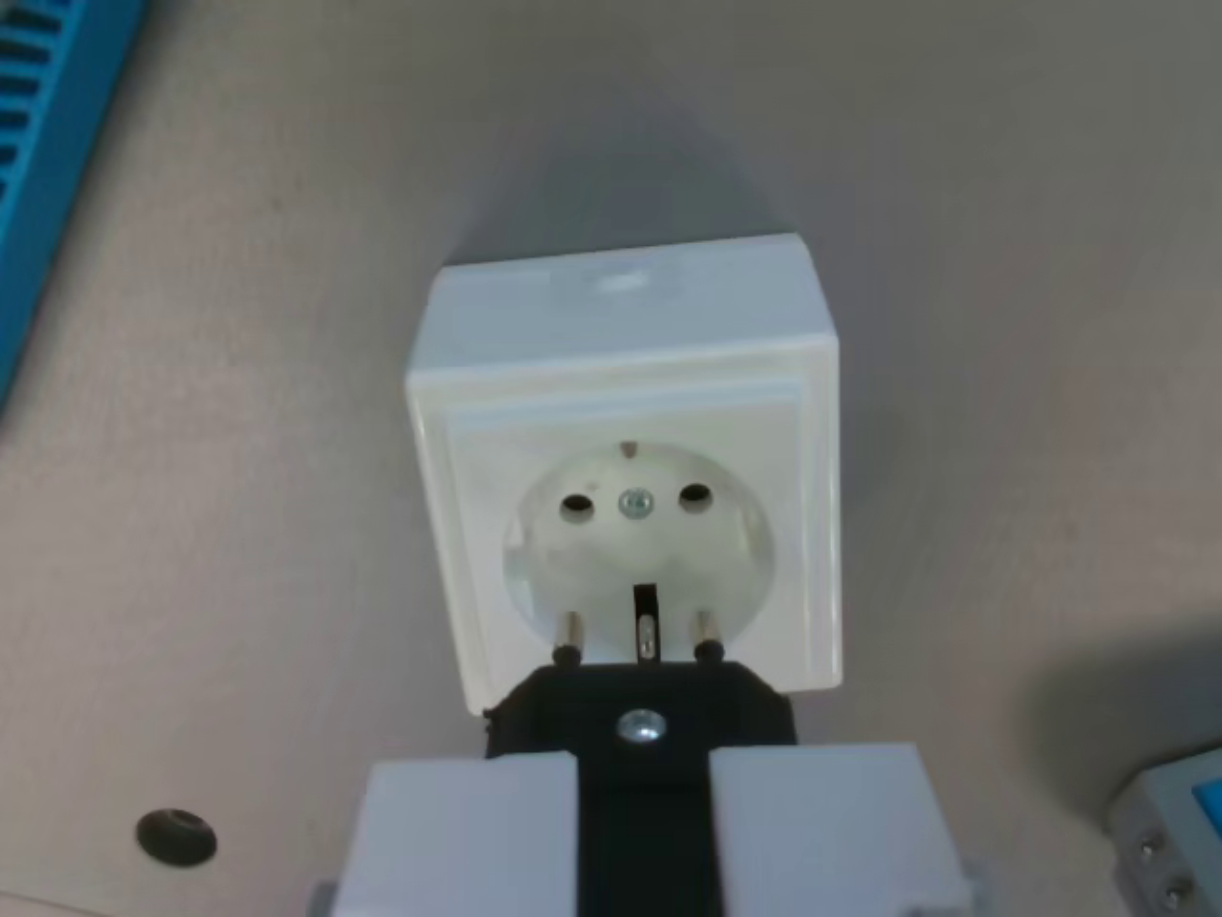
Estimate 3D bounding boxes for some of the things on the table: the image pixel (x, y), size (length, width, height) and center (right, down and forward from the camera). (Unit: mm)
1. white power socket: [592, 428], [59, 58, 51], [4, 0, 190] mm

